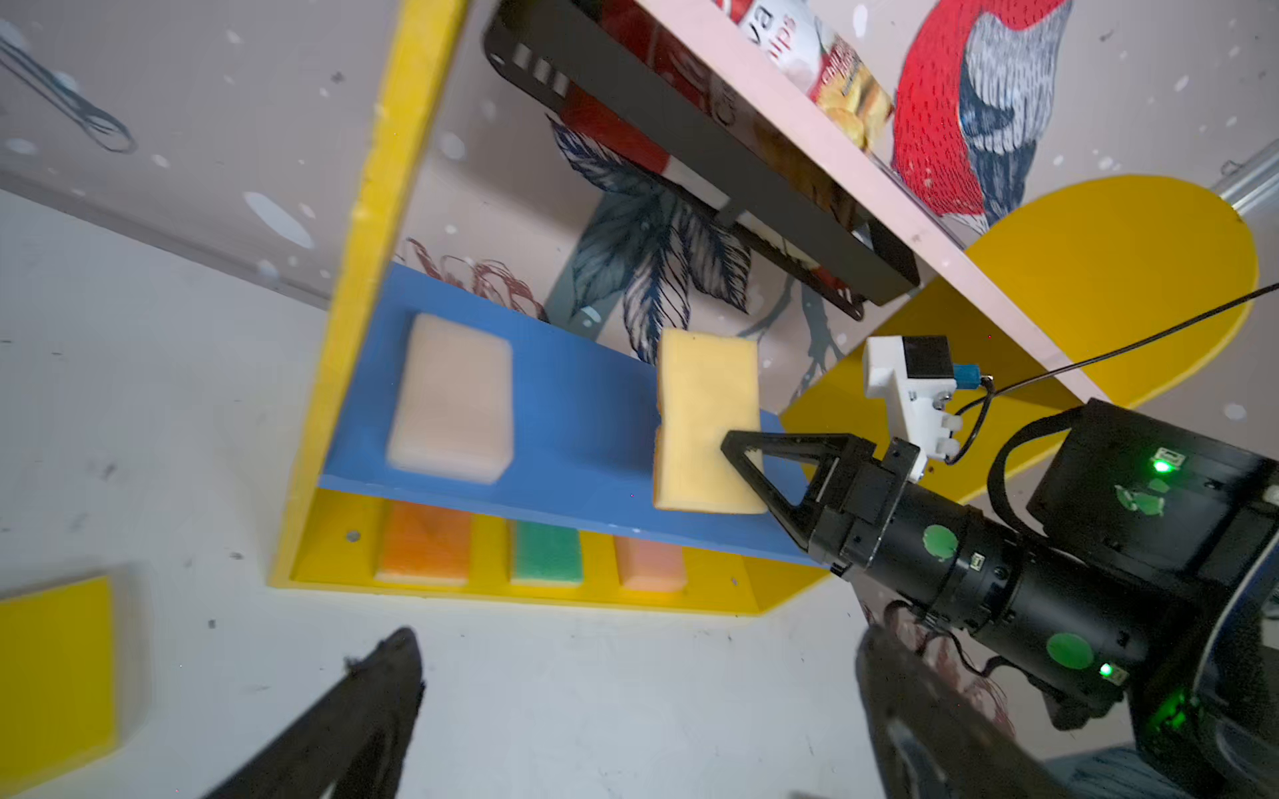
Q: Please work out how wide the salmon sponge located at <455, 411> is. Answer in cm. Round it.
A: 7cm
